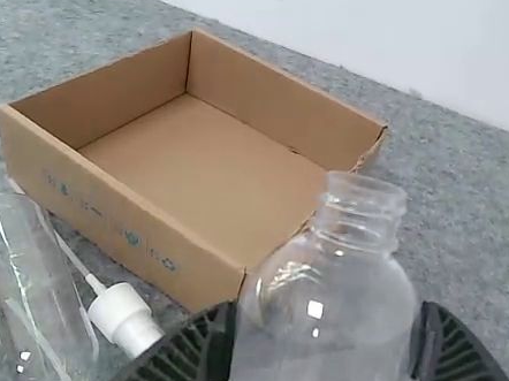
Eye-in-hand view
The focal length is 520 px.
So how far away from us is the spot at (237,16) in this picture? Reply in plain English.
I'd say 50.1 centimetres.
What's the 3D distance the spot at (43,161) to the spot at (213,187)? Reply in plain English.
Approximately 10.3 centimetres.
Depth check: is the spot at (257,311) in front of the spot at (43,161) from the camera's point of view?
Yes
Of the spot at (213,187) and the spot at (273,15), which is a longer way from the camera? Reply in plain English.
The farther one is the spot at (273,15).
